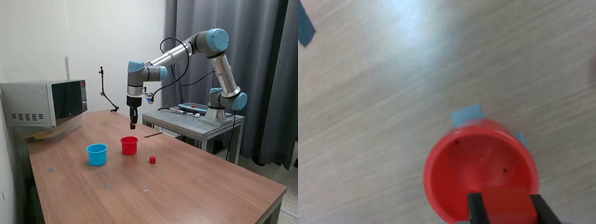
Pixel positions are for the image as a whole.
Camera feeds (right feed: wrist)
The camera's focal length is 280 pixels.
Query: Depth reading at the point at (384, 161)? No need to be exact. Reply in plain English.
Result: 329 mm from the camera.
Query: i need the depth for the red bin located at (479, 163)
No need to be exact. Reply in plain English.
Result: Maybe 308 mm.
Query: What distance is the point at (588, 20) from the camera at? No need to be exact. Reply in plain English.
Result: The camera is 270 mm from the point at (588, 20).
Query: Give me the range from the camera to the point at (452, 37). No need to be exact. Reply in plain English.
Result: Maybe 291 mm.
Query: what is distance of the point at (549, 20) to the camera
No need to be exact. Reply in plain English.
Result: 275 mm from the camera.
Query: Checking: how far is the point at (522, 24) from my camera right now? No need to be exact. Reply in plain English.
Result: Somewhere near 279 mm.
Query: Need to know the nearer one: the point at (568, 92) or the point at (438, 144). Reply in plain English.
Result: The point at (438, 144) is closer.
